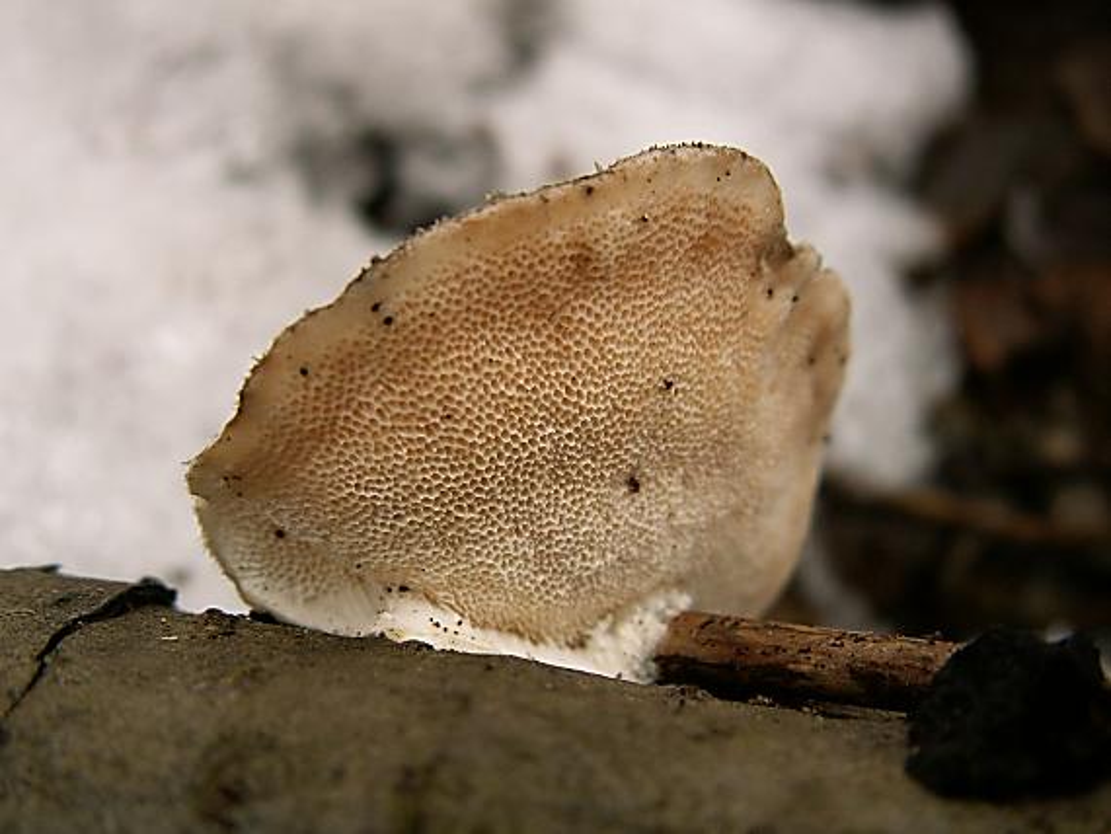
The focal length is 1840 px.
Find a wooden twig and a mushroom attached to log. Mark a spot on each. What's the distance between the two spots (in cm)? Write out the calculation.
Wooden twig: pixel (796, 663), depth: about 11.1 cm
Mushroom attached to log: pixel (540, 419), depth: about 10.7 cm
Offset across the image: about 2.1 cm
Depth offset = 11.1 - 10.7 = 0.4 cm
Total distance = sqrt(offset across the image^2 + depth offset^2) = sqrt(2.1^2 + 0.4^2) = 2.1 cm
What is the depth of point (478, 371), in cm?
10.4
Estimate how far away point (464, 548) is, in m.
0.111
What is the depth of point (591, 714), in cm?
9.8
